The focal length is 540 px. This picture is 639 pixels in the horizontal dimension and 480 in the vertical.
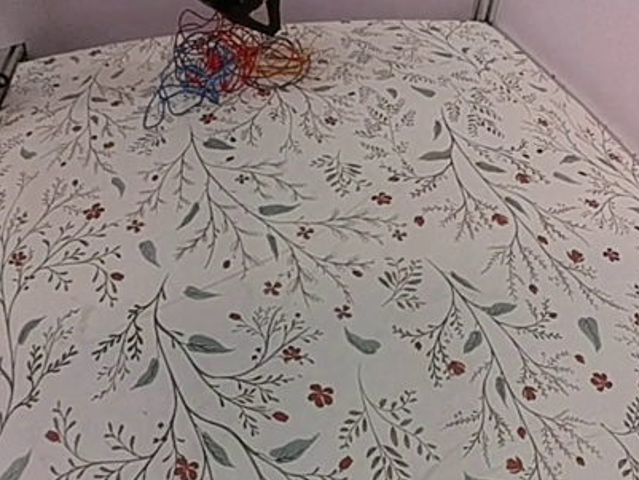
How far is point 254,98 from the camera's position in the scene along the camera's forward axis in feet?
1.900

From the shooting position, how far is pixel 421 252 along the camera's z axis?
1.390ft

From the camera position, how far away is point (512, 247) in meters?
0.433

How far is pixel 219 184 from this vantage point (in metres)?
0.471

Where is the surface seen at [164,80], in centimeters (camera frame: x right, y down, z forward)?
(-18.2, -18.6, 60.2)

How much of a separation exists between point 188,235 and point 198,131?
0.148 metres

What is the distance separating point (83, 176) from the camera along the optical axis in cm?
47.5

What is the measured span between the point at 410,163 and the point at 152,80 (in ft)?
1.051

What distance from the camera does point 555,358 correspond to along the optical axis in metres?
0.355

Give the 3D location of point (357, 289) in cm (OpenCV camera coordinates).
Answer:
(2.8, 3.6, 39.4)

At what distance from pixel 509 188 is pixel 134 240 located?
1.106ft

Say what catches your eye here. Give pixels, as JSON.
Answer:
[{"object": "cables", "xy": [223, 61]}]

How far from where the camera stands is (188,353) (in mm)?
348

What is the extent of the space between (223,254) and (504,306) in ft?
0.708

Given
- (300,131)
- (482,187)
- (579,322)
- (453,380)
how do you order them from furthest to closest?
1. (300,131)
2. (482,187)
3. (579,322)
4. (453,380)

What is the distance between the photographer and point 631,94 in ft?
1.889

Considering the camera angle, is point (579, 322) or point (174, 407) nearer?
point (174, 407)

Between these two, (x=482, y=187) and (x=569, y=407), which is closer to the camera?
(x=569, y=407)
